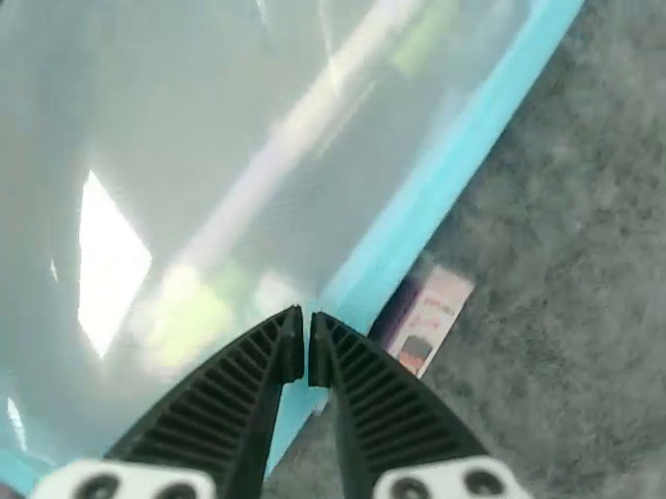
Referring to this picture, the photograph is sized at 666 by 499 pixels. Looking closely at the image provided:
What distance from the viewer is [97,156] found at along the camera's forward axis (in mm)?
146

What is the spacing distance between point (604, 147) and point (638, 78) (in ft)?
0.079

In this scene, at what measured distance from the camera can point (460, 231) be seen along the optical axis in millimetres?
157

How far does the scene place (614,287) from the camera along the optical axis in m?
0.163

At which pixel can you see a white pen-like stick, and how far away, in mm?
(343,73), 146 mm

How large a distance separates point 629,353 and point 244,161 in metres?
0.149

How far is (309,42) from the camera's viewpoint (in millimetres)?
144

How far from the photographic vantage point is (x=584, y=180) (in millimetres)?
156

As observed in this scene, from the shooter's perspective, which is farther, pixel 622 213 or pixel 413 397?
pixel 622 213

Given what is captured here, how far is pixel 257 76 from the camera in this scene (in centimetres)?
14.5

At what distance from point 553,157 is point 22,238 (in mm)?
172

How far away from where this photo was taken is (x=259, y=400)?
0.317 feet

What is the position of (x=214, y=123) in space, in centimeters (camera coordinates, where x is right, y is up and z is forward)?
(-4.0, 4.0, 14.7)

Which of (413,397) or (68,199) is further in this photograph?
(68,199)

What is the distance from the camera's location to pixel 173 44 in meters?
0.142

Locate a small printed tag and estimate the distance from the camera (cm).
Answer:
[427, 323], 14.6 cm

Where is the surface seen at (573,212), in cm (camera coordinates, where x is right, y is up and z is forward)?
(7.7, 1.3, 15.8)

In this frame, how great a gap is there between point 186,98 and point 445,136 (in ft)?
0.268

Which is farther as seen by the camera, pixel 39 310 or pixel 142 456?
pixel 39 310
